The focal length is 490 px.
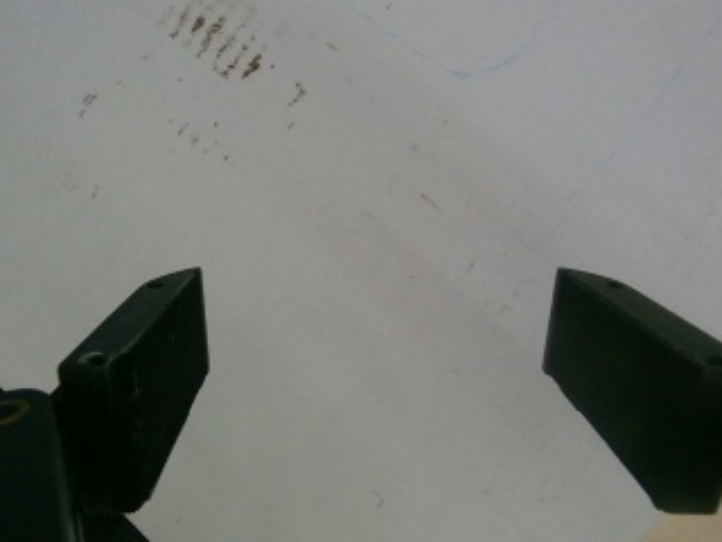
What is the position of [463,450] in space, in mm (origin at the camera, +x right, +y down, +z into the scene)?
(50, 89, 246)

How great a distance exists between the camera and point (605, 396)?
0.293 ft

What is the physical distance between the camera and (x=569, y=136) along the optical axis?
0.260 meters

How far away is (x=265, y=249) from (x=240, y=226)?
0.76 inches

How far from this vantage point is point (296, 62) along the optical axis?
0.909ft

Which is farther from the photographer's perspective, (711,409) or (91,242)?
(91,242)

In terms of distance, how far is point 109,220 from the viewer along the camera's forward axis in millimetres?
276

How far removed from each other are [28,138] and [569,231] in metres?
0.316

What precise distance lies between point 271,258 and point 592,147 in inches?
6.95

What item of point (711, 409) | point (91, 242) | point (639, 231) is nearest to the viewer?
point (711, 409)

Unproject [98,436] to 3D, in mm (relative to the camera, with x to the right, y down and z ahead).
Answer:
(-37, 23, 67)

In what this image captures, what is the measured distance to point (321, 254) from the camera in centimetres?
26.3

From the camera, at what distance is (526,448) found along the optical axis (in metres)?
0.244

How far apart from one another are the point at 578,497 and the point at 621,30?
0.238m

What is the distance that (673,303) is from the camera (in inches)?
9.73

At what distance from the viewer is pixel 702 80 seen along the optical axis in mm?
258

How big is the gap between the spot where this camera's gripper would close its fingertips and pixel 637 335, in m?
0.053

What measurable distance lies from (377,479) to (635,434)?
18.6 cm

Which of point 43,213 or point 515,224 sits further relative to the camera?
point 43,213

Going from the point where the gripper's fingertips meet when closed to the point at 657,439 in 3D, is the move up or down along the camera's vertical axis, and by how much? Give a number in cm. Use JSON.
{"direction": "down", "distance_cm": 1.9}

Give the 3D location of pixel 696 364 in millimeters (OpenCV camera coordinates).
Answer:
(46, 13, 70)

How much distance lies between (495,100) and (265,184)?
13.2 cm

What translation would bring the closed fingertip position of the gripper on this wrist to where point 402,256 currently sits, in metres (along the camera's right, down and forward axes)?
(0.020, -0.014, 0.147)

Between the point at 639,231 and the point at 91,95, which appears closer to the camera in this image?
the point at 639,231

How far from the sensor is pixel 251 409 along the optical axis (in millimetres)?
257

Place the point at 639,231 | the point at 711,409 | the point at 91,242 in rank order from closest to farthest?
the point at 711,409 → the point at 639,231 → the point at 91,242

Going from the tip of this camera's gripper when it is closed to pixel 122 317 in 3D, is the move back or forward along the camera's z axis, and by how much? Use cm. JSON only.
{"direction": "back", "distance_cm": 3.5}
